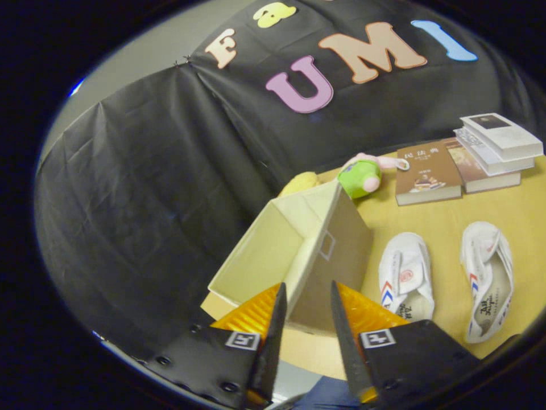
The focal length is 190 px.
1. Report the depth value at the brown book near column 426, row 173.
0.340 m.
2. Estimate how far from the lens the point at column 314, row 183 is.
0.618 m.
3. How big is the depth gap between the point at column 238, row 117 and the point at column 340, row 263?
0.744 m.
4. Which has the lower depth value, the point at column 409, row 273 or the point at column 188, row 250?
The point at column 409, row 273.
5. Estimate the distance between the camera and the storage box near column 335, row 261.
0.235 m.
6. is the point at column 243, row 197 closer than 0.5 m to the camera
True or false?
False.
